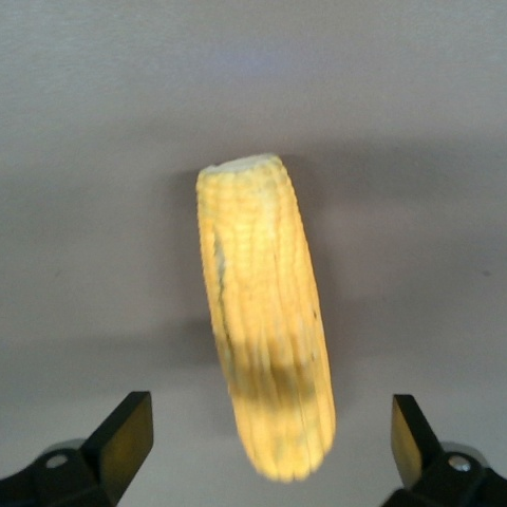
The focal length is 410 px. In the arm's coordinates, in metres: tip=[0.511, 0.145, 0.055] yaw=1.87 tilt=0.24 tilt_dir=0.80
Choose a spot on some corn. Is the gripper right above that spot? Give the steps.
Corn: at (259, 275)
Where the gripper would land: (273, 381)
Error right in the picture ≈ -0.004 m
Error up in the picture ≈ 0.049 m
Picture right, in the arm's axes = (cos(yaw), sin(yaw)) = (cos(1.87), sin(1.87)) = (-0.295, 0.956)
Picture up, in the arm's axes = (-sin(yaw), cos(yaw)) = (-0.956, -0.295)
Move = error right × picture right + error up × picture up = -0.004 × (-0.295, 0.956) + 0.049 × (-0.956, -0.295) = (-0.046, -0.018) m
Target = tip + move = (0.511, 0.145) + (-0.046, -0.018) = (0.465, 0.127) m
Distance to move = √((-0.046)² + (-0.018)²) = 0.049 m
Lined up (within 0.02 m)? 0.049 ≥ 0.02, so no
